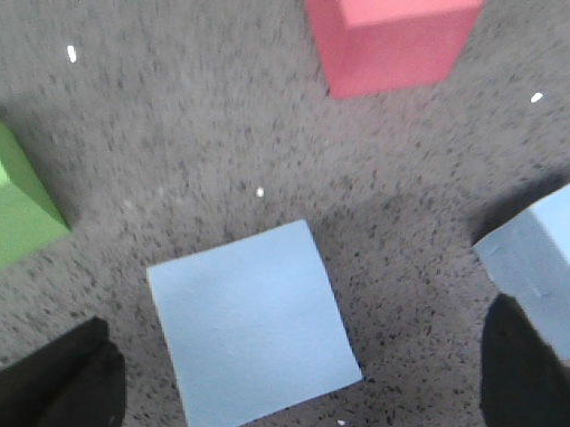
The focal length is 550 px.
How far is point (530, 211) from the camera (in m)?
0.204
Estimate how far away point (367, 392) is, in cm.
23.9
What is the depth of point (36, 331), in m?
0.234
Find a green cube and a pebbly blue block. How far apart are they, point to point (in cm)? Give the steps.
Green cube: pixel (9, 218), depth: about 20.8 cm
Pebbly blue block: pixel (250, 319), depth: about 18.4 cm
Offset in the image plane: about 10.0 cm
Depth offset = 20.8 - 18.4 = 2.4 cm
Distance = sqrt(offset in the image plane^2 + depth offset^2) = sqrt(10.0^2 + 2.4^2) = 10.3 cm
